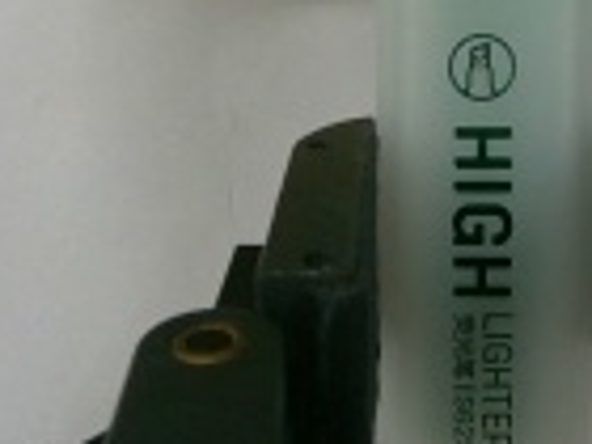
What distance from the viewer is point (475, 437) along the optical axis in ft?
0.307

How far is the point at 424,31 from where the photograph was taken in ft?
0.278

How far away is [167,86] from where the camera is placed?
212 millimetres

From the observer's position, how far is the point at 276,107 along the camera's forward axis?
0.668 feet

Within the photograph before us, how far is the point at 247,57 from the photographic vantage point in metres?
0.209

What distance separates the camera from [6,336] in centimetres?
20.8

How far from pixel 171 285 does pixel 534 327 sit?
121mm

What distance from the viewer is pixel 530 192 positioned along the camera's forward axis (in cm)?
8.7

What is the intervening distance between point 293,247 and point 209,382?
0.58 inches

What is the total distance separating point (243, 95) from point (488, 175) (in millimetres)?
125

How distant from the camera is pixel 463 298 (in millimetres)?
91

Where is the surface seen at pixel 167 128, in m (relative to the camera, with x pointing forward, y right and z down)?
(0.210, -0.028, -0.021)

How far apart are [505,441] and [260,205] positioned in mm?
113

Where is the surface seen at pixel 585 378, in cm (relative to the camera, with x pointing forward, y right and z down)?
(9.5, 3.0, 1.6)

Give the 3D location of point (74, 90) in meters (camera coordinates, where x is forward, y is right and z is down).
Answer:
(0.218, -0.051, -0.031)

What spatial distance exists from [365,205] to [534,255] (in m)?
0.018

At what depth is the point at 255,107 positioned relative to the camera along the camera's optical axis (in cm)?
20.5
